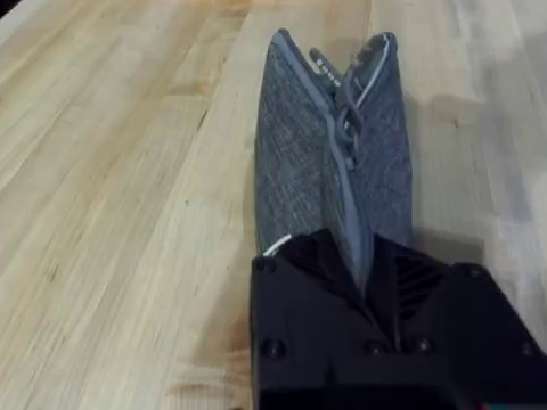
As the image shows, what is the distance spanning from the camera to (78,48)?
0.451 meters

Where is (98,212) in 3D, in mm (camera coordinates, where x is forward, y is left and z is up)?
(301, 131, -6)

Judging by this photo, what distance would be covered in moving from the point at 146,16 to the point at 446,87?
34.6cm

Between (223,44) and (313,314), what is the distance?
1.280 feet

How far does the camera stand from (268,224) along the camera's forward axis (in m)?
0.222

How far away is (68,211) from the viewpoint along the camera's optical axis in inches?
11.90

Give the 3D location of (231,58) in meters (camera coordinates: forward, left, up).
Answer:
(0.424, 0.043, 0.150)

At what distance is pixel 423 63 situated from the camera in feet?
1.335

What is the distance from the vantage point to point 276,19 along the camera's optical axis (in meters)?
0.471

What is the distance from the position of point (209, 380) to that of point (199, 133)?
205mm

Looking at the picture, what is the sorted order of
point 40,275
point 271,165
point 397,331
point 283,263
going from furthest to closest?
point 40,275
point 271,165
point 283,263
point 397,331

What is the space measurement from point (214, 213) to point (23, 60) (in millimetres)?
321

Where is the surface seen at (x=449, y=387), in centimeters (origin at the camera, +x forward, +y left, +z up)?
(8.9, -3.6, -3.8)

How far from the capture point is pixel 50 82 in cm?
41.1

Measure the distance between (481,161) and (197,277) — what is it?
226mm

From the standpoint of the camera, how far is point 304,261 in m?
0.140

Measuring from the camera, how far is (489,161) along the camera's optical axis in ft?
1.059

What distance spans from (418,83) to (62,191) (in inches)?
12.62

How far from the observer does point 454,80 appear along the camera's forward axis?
1.274ft

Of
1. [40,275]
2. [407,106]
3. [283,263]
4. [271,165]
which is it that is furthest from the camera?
[407,106]

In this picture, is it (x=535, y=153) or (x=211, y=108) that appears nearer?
(x=535, y=153)

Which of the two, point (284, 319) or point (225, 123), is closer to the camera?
point (284, 319)

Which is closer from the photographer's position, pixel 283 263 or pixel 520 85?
pixel 283 263
